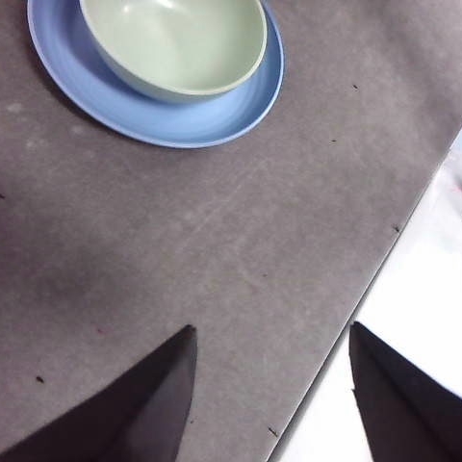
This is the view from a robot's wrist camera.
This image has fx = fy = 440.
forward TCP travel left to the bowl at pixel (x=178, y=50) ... 12 inches
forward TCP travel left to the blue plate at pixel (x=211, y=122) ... 11 inches
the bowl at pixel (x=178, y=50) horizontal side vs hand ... left
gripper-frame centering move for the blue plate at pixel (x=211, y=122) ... 2 inches to the left and 1 inch up
